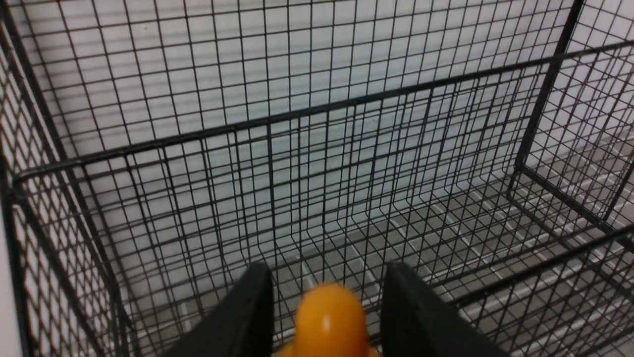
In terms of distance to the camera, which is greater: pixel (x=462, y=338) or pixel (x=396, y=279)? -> Pixel (x=396, y=279).
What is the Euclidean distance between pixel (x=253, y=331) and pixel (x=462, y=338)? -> Roughly 4.0 cm.
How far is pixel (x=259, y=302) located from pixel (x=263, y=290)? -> Roughly 0.5 cm.
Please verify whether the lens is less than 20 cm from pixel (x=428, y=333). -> Yes.
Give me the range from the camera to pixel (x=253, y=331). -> Roughly 8.9 cm.
